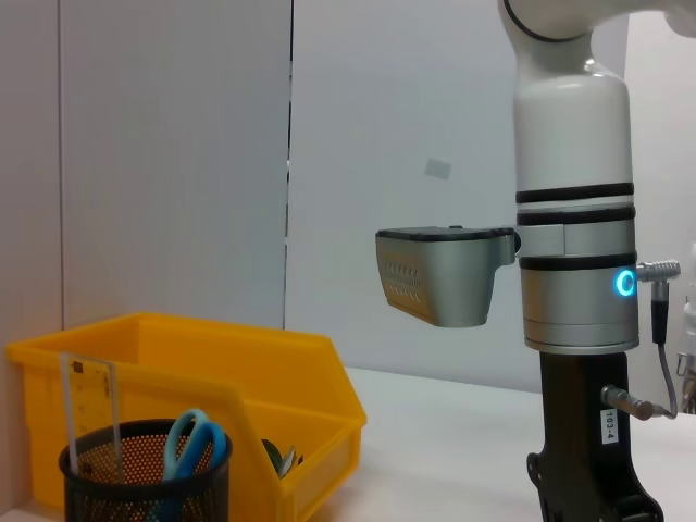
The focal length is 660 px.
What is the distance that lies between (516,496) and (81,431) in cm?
35.2

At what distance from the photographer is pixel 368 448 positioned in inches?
23.84

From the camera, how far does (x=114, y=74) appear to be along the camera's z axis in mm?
544

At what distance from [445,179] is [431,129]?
0.063m

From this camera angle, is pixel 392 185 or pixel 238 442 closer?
pixel 238 442

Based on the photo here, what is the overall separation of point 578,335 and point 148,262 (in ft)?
1.278

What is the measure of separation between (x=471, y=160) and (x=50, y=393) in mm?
537

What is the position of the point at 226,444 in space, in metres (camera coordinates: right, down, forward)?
(-0.058, 0.093, 0.341)

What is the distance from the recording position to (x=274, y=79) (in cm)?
81.1

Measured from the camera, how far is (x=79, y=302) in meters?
0.523

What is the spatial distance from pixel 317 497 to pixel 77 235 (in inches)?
10.58

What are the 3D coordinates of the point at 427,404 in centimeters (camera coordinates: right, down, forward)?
(9.6, 15.5, 73.1)

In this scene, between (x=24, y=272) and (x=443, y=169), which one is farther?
(x=443, y=169)

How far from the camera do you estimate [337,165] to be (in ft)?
2.765

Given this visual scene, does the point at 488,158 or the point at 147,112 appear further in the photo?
the point at 488,158

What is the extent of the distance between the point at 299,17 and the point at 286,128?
138 millimetres

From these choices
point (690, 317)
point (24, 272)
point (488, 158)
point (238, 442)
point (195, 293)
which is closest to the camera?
point (238, 442)

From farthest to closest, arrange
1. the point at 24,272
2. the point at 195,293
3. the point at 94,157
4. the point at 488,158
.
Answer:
1. the point at 488,158
2. the point at 195,293
3. the point at 94,157
4. the point at 24,272

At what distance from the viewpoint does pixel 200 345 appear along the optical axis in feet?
1.801

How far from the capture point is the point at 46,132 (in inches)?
18.91

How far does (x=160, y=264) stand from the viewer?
618 millimetres

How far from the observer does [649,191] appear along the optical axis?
1.799 m

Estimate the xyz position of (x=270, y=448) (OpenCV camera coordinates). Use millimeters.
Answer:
(-52, 137, 489)
